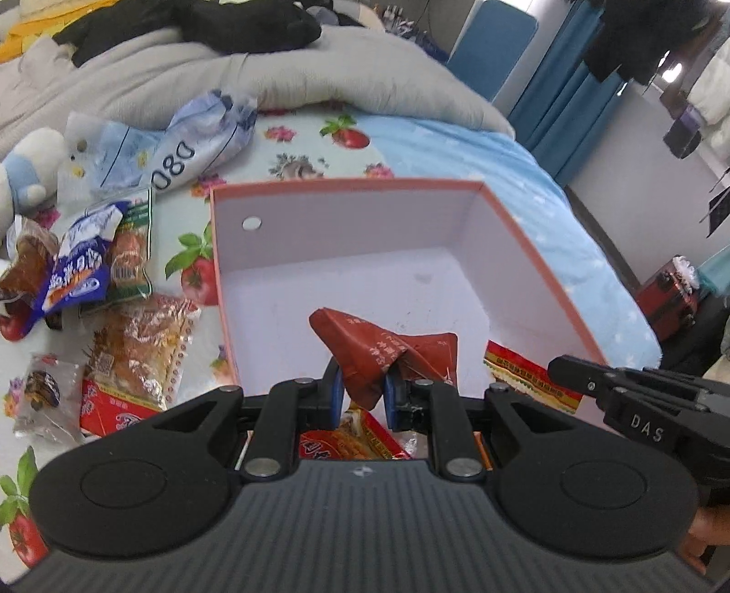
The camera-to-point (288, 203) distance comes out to 30.4 cm.
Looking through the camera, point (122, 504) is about 3.9 cm away.
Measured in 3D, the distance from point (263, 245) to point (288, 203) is 5.8 cm.
